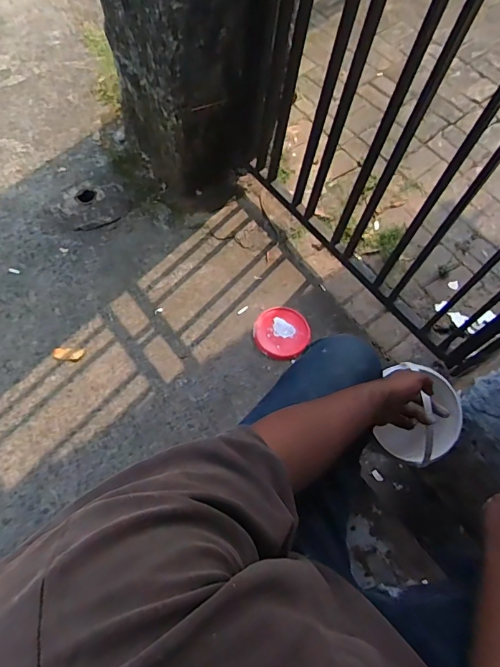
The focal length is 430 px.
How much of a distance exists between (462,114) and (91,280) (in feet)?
5.84

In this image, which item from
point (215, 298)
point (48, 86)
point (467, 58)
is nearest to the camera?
point (215, 298)

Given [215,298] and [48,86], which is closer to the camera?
[215,298]

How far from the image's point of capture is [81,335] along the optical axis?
137.3 cm

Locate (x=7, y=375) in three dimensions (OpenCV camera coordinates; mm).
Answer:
(-733, 127, 1308)

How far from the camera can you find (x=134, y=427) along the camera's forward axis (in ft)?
4.14

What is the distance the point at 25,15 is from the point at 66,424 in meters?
2.04

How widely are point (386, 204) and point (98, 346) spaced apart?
1.19m

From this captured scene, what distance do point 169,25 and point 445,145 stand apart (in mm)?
1237

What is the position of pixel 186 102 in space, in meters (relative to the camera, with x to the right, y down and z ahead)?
(-0.192, -0.693, 1.301)

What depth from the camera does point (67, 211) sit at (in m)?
1.56

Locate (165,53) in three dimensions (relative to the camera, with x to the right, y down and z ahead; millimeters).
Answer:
(-230, -760, 1178)

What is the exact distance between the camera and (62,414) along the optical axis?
126.5cm

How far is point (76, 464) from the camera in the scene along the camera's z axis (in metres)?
1.21

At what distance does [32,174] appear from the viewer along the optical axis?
1.64 metres

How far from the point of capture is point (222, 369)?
136.0cm

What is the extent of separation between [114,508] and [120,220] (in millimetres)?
1480

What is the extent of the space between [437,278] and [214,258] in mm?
794

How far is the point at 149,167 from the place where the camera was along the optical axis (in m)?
1.68

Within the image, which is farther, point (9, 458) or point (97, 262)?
point (97, 262)

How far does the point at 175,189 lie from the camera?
64.78 inches

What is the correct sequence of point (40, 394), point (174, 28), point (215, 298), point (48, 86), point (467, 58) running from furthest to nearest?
point (467, 58), point (48, 86), point (215, 298), point (40, 394), point (174, 28)

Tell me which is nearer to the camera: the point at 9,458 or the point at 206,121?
the point at 9,458
